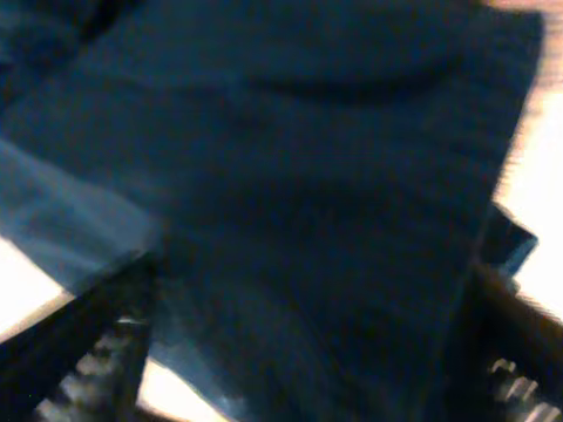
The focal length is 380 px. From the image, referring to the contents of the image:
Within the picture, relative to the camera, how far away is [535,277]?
0.540 ft

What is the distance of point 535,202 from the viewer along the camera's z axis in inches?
5.96

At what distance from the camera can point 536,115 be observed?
0.455ft

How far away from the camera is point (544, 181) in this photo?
0.15 metres

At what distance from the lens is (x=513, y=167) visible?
0.489 ft
